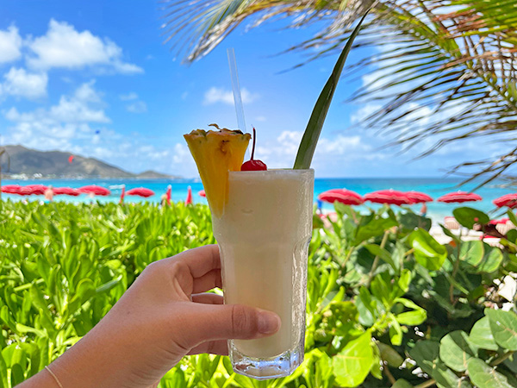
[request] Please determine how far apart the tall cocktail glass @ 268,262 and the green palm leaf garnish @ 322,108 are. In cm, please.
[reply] about 12.2 cm
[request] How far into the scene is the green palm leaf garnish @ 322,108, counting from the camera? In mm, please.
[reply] about 415 mm
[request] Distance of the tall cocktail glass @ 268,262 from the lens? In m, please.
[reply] about 0.447 m
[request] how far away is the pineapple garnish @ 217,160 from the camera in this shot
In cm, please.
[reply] about 41.9 cm
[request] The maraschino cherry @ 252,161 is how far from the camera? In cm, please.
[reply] about 44.6 cm
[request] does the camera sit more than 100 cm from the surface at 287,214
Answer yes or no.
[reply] no
